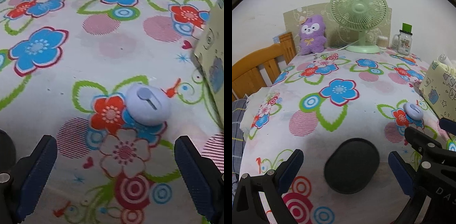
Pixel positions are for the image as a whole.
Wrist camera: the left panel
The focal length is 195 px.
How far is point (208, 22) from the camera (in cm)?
16.4
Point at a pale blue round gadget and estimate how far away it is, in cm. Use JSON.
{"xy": [148, 105], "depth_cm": 16.6}
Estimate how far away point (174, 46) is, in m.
0.228
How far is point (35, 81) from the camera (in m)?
0.203
